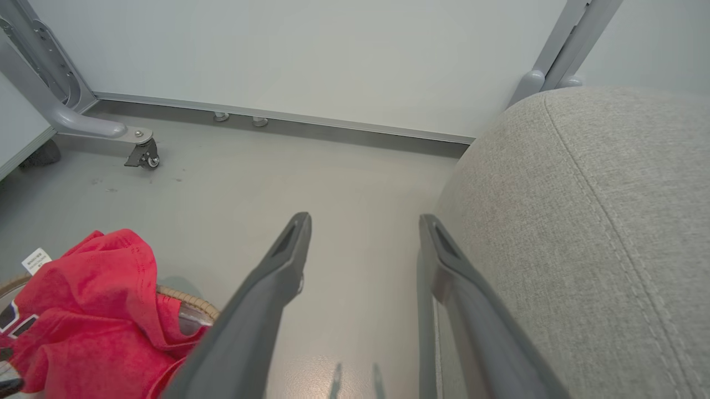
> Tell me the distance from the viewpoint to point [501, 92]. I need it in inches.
20.0in
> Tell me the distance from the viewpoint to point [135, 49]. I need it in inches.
20.8in
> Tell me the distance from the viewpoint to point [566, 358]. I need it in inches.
5.4in
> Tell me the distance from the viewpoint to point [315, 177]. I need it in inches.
23.6in
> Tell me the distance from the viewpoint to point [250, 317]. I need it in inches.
2.7in
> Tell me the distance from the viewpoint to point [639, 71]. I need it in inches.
17.4in
